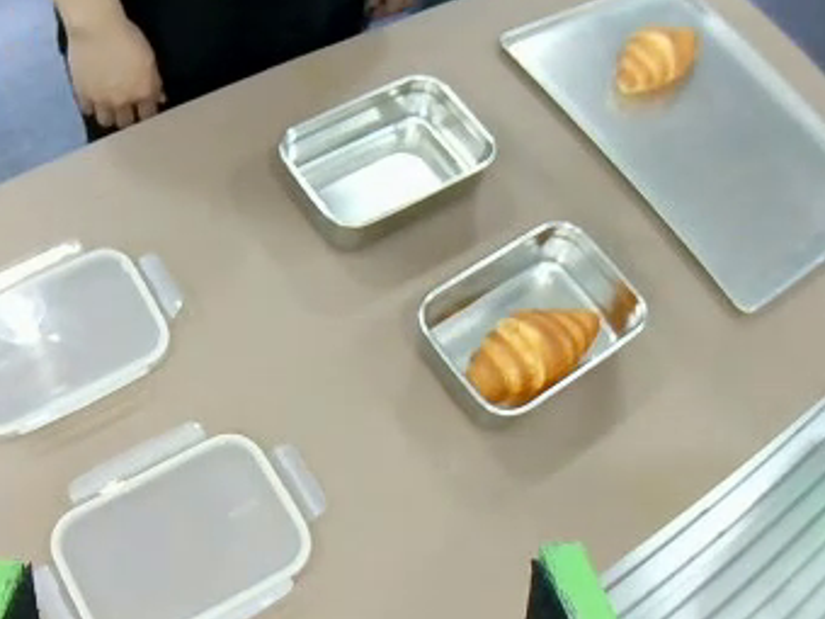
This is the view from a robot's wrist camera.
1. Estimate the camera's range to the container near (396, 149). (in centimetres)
~86.4 centimetres.
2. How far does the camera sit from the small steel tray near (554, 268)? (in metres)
~0.789 metres.
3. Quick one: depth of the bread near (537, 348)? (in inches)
~27.9 inches.
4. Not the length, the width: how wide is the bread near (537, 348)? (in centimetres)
~7.0 centimetres.
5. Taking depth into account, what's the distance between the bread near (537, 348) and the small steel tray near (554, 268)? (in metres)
~0.115 metres.
